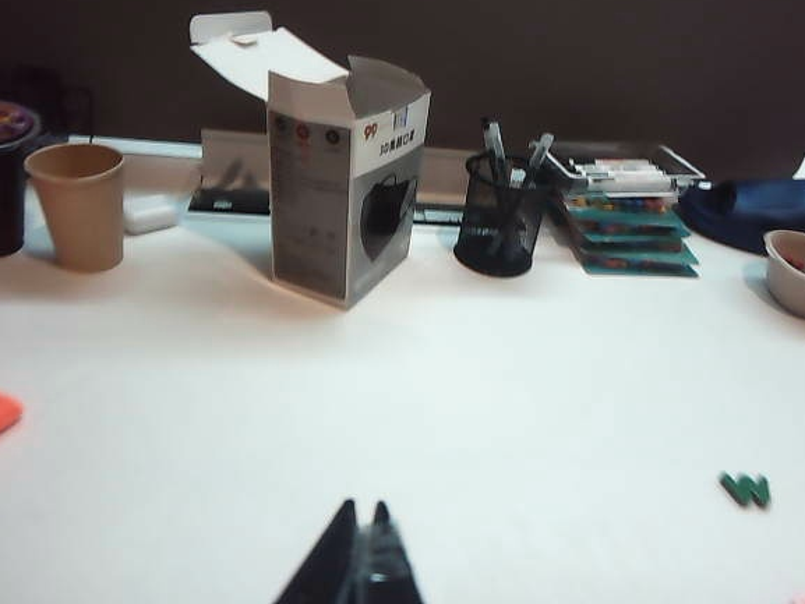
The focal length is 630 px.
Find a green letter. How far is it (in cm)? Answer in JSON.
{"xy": [745, 490], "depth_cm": 42.6}
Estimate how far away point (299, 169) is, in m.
0.501
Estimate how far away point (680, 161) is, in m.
0.736
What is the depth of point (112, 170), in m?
0.518
